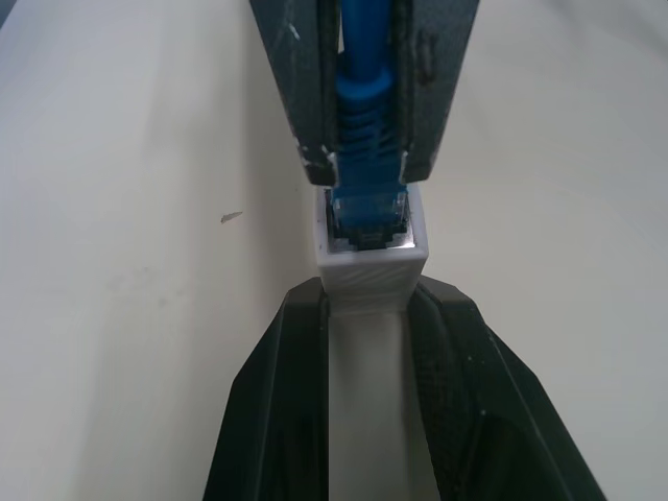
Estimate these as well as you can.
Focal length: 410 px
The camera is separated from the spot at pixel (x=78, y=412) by 98 mm.
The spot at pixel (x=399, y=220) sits 73 mm from the camera.
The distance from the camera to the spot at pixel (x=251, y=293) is 110 mm.
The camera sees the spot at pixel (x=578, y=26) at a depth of 157 mm.
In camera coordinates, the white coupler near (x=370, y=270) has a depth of 78 mm.
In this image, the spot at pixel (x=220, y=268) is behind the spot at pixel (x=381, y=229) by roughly 40 mm.
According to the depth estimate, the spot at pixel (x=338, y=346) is 97 mm from the camera.
